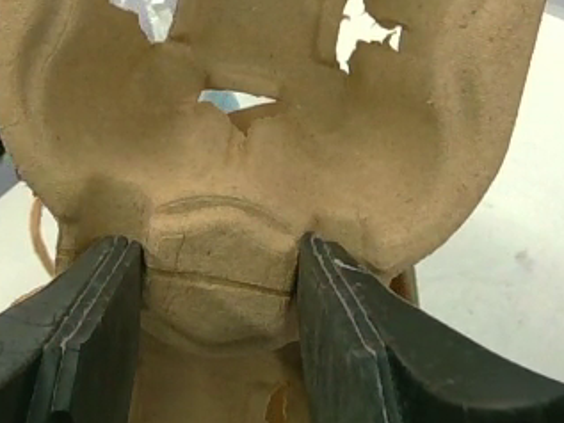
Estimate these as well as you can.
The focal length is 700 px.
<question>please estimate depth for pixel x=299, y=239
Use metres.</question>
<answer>0.144</answer>
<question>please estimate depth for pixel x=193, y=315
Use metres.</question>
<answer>0.146</answer>
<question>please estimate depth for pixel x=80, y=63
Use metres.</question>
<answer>0.145</answer>
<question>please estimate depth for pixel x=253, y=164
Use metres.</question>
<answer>0.159</answer>
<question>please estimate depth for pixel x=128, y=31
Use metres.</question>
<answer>0.154</answer>
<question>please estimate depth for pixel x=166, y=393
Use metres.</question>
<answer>0.175</answer>
